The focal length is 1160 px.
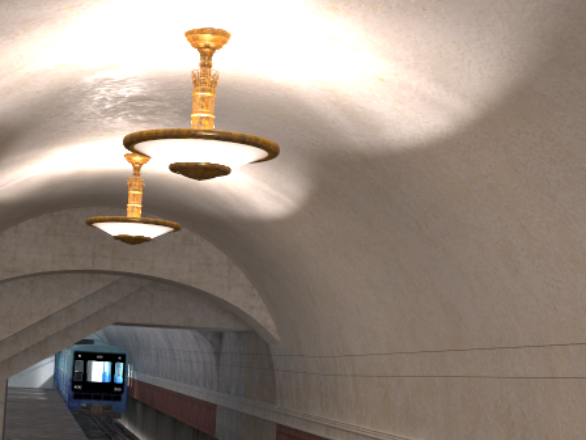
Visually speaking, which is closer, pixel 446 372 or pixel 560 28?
pixel 560 28

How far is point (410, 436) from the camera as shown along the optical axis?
1180cm

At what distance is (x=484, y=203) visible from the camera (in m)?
8.36

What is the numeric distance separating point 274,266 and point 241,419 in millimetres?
6385

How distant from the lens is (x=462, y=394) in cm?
1037

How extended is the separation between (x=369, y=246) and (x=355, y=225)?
26 cm

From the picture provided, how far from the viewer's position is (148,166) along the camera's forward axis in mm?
12947

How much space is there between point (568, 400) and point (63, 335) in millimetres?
11934

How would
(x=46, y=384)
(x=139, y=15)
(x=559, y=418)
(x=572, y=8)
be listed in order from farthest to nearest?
(x=46, y=384) > (x=559, y=418) > (x=139, y=15) > (x=572, y=8)

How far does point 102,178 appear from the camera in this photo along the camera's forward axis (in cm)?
1390

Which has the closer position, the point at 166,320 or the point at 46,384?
the point at 166,320

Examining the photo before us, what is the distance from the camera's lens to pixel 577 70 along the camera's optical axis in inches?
241

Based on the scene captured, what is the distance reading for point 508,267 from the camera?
867 centimetres

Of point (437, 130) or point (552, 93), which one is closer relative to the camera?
point (552, 93)

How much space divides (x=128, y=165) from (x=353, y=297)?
2.90 meters

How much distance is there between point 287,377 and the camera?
17170 millimetres

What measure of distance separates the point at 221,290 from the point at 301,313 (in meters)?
2.11

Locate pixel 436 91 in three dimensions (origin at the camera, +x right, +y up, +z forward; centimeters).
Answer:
(89, 81, 740)

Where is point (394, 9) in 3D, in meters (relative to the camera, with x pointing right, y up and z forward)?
(0.55, 1.16, 6.51)

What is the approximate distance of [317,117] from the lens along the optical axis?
906cm

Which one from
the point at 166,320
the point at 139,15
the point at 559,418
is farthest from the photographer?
the point at 166,320

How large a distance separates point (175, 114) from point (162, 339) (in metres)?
22.0

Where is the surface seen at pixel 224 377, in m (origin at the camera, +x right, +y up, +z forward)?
(-1.36, -3.11, 22.83)
